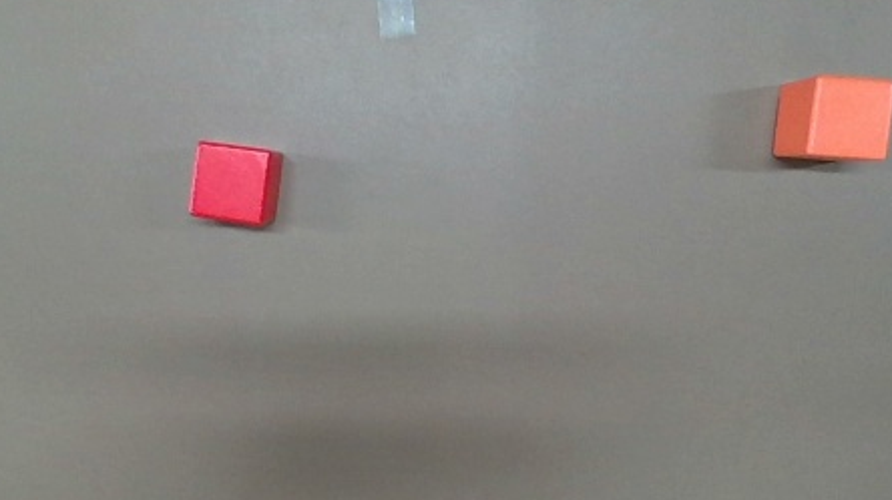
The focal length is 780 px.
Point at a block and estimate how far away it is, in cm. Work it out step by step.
Pixel: (834, 117)
Edge pixels: (831, 159), (837, 76)
Span in the image = sqrt((837 - 831)^2 + (159 - 76)^2) = 83 px
Physical span ≈ 5.1 cm
Distance from the camera = focal length * physical span / span in the image = 780 * 5.1 / 83 = 47.9 cm
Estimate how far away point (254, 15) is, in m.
0.536
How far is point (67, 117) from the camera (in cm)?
55.0
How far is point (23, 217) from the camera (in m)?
0.560
